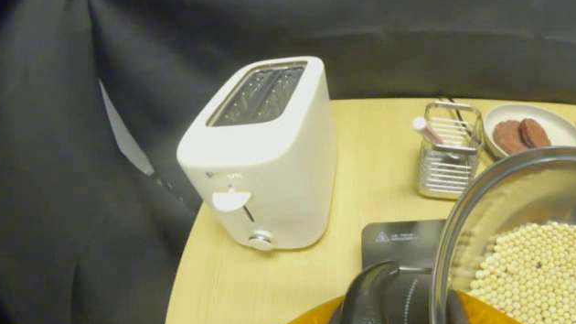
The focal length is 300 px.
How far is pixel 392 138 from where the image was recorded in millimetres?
447

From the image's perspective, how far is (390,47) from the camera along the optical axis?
0.46 m

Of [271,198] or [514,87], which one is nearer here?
[271,198]

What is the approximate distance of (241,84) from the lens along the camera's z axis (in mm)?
330

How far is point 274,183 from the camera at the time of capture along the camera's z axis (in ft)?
0.79

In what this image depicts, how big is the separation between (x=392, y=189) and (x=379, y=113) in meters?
0.20

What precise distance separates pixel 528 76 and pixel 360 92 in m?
0.35

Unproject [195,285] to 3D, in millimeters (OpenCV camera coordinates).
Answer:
(-128, 163, 322)

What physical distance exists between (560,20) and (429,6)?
0.867 ft

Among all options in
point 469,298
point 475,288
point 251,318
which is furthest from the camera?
point 251,318

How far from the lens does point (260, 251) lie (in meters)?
0.34

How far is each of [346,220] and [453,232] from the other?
232mm

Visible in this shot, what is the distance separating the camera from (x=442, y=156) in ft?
0.96

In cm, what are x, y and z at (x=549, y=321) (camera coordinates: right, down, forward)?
(15.5, 12.4, 10.5)

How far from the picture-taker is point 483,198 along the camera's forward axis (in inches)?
5.66

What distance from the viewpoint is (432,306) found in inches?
3.86

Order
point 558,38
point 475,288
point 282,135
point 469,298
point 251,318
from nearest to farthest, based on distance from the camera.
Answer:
point 469,298, point 475,288, point 282,135, point 251,318, point 558,38

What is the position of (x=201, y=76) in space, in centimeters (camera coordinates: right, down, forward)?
(-19.8, -20.0, 59.0)

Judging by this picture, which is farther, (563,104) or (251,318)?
(563,104)

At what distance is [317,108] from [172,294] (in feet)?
1.02

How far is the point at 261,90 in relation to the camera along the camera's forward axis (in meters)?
0.31

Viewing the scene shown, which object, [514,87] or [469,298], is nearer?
[469,298]

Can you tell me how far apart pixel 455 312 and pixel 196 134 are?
0.25m
